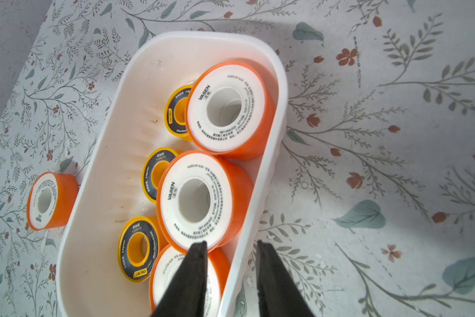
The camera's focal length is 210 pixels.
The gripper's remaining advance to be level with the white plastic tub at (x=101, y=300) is 4.6 centimetres.
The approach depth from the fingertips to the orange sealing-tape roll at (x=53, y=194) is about 15.7 centimetres.
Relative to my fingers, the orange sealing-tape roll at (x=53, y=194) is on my left.
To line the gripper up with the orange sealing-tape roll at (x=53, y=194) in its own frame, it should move 24.0 centimetres to the left and 10.5 centimetres down.
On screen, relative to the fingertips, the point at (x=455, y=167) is higher.
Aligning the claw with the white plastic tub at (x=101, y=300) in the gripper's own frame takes 11.8 centimetres to the left and 12.4 centimetres down.
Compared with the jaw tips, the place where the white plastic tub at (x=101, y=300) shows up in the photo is lower.
